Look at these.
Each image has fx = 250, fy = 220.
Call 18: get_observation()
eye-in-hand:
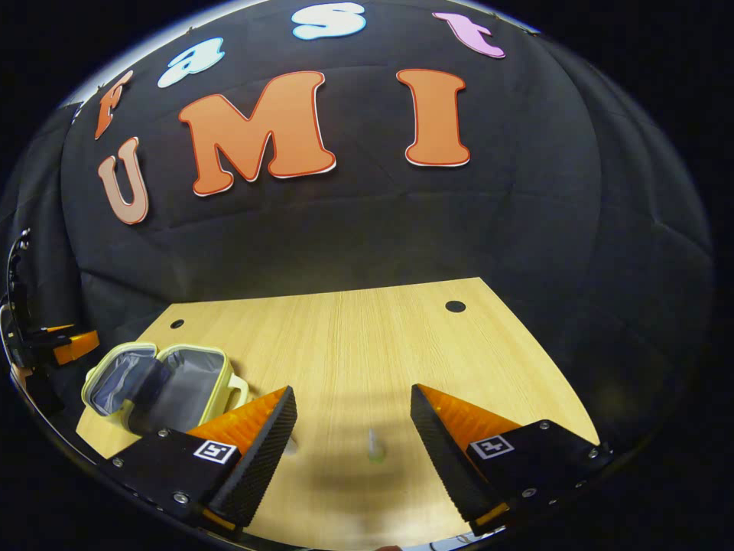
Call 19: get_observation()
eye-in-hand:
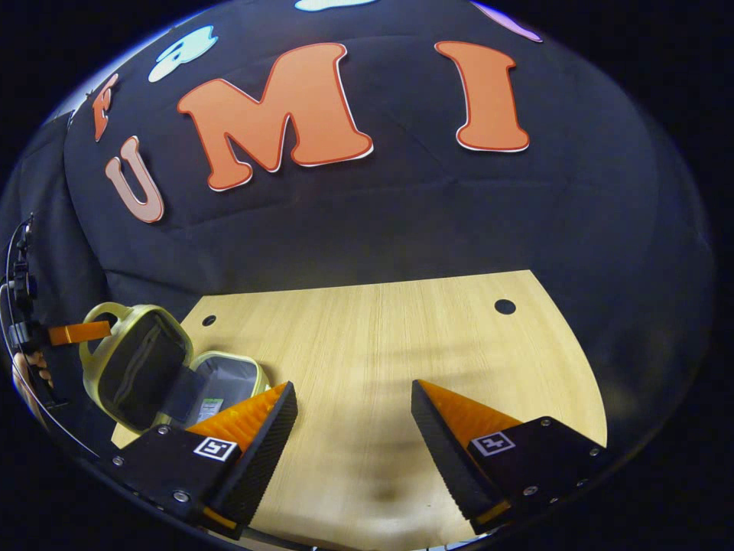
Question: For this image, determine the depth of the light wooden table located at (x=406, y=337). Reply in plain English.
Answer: Along the camera's viewing axis, the light wooden table located at (x=406, y=337) is 49.7 cm out.

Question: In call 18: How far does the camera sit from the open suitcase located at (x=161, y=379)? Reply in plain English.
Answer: Seen from the camera, the open suitcase located at (x=161, y=379) lies at a depth of 35.2 cm.

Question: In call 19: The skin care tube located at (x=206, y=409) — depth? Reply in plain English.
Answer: The distance from the camera to the skin care tube located at (x=206, y=409) is 36.2 cm.

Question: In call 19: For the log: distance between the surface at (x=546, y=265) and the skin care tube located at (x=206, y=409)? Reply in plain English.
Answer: The 3D distance between the surface at (x=546, y=265) and the skin care tube located at (x=206, y=409) comes to 93.6 cm.

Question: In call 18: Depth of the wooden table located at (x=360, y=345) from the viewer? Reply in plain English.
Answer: The scene depth at the wooden table located at (x=360, y=345) is 50.2 cm.

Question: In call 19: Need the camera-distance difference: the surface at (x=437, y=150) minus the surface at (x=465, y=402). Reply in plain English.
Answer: With the surface at (x=465, y=402) set to zero depth, the surface at (x=437, y=150) sits at 28.2 cm.

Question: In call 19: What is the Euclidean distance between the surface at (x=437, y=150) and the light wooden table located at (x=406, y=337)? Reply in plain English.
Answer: The distance of the surface at (x=437, y=150) from the light wooden table located at (x=406, y=337) is about 42.3 cm.

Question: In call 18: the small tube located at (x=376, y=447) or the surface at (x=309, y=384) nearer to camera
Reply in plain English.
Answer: Comparing how far the small tube located at (x=376, y=447) and the surface at (x=309, y=384) are from the camera, the nearer is the small tube located at (x=376, y=447).

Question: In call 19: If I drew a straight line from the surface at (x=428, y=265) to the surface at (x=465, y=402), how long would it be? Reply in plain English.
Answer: Taking depth into account, the surface at (x=428, y=265) and the surface at (x=465, y=402) are 51.2 cm apart.

